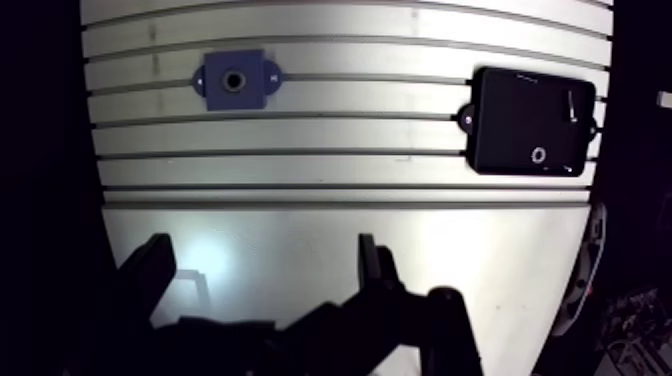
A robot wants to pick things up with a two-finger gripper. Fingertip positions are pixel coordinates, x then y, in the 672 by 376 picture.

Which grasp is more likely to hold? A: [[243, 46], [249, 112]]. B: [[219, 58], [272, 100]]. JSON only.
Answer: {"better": "A", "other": "finger_hits_object"}

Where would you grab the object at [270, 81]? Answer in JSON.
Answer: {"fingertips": [[245, 44], [247, 113]]}

